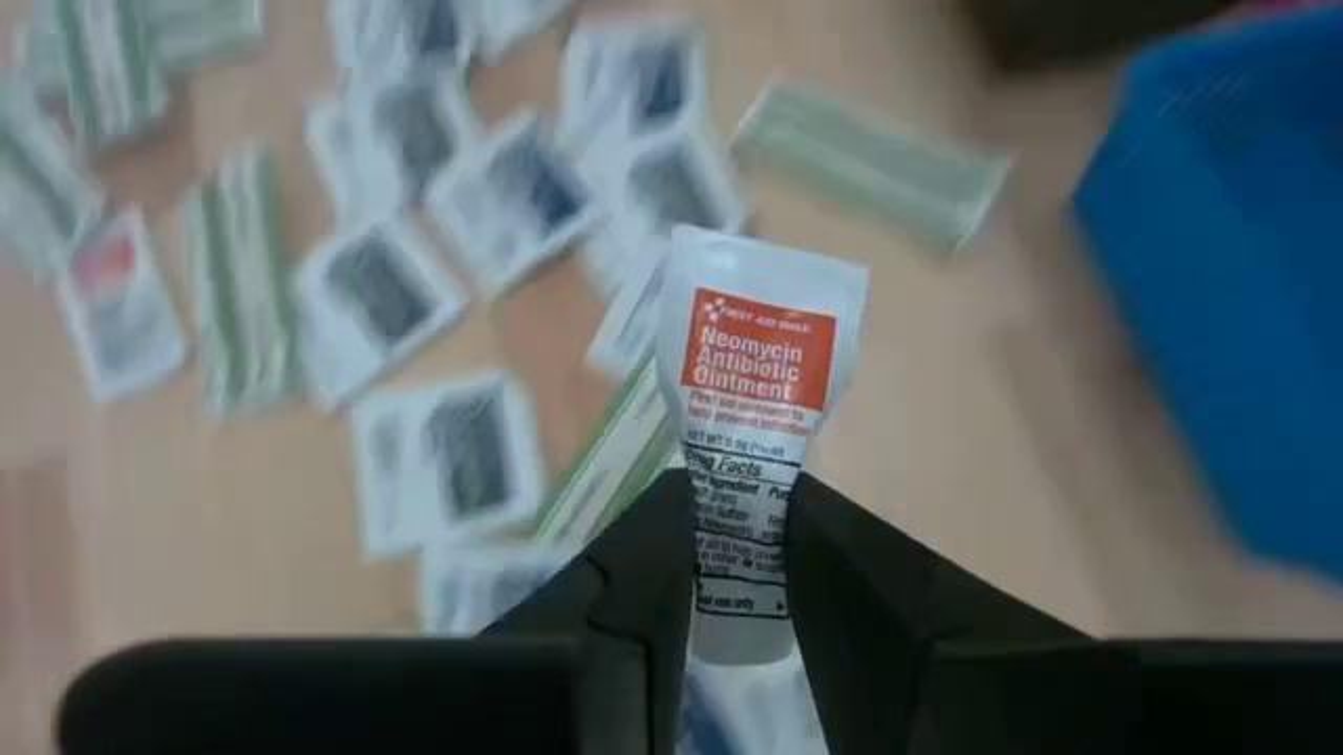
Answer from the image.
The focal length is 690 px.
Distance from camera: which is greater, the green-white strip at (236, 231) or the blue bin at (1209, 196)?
the green-white strip
